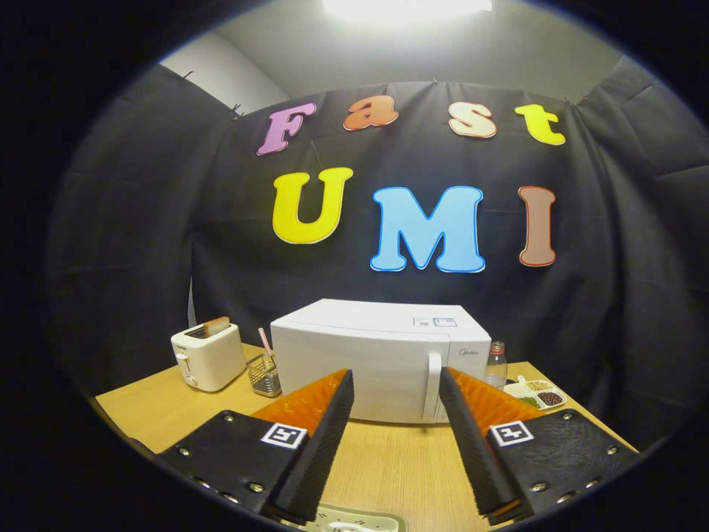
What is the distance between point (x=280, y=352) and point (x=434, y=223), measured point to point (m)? 0.575 m
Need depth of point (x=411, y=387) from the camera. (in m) 0.364 m
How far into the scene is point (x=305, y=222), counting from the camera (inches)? 32.5 in
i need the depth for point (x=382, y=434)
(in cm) 35.9 cm
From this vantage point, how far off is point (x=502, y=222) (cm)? 62.3 cm
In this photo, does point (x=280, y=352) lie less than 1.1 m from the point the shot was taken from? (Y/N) Y
